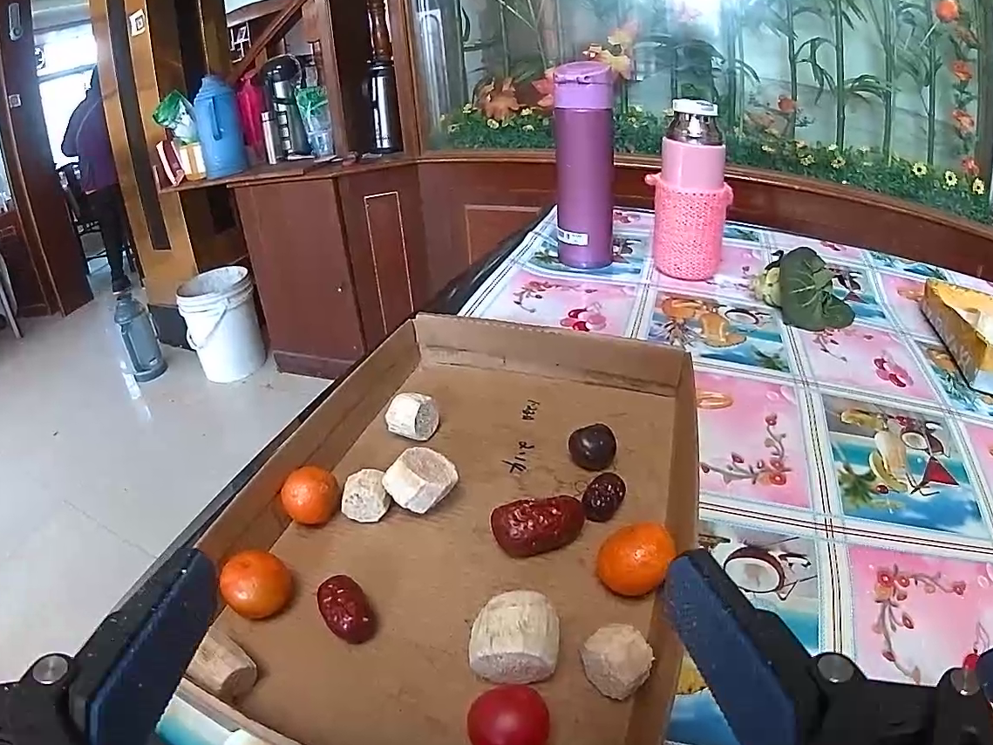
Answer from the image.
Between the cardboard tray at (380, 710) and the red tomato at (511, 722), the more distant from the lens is the cardboard tray.
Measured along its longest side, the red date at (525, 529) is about 4 cm.
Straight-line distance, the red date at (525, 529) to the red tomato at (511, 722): 10 cm.
